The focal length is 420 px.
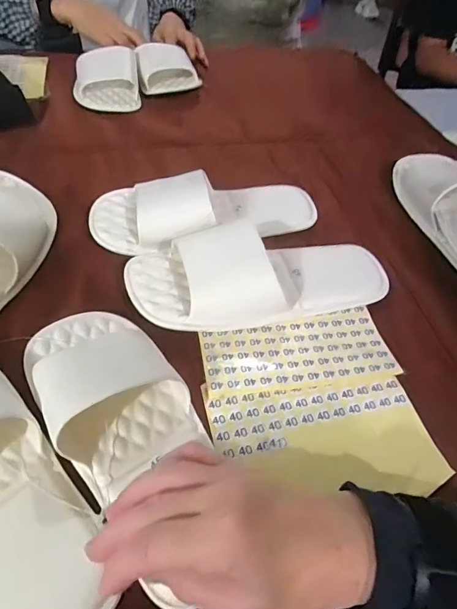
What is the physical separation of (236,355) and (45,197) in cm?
27.8

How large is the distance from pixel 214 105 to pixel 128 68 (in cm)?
14.9

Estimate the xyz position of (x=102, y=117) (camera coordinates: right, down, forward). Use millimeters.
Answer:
(-191, -284, 635)

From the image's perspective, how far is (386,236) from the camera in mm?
514

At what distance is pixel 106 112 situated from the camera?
25.47 inches

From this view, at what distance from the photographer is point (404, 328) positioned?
0.418m

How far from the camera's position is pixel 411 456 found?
31.8 centimetres

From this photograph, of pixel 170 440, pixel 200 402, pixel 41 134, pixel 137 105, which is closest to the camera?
pixel 170 440

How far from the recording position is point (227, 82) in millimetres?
766

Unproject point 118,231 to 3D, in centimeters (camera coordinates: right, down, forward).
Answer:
(-11.7, -7.7, 44.3)

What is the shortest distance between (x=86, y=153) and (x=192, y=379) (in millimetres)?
378

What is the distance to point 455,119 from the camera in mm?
1268

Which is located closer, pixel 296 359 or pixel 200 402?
pixel 200 402

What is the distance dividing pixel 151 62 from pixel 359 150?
374 millimetres

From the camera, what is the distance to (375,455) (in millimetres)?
319

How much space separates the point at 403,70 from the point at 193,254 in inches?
66.61

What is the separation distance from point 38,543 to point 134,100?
2.070 ft

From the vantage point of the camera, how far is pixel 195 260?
0.382 m

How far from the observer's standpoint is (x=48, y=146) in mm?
556

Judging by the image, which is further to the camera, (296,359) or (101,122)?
(101,122)

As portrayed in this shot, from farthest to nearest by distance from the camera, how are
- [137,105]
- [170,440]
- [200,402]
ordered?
1. [137,105]
2. [200,402]
3. [170,440]

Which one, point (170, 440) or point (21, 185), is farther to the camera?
point (21, 185)

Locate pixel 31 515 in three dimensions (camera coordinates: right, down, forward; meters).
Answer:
(-0.122, 0.130, 0.258)
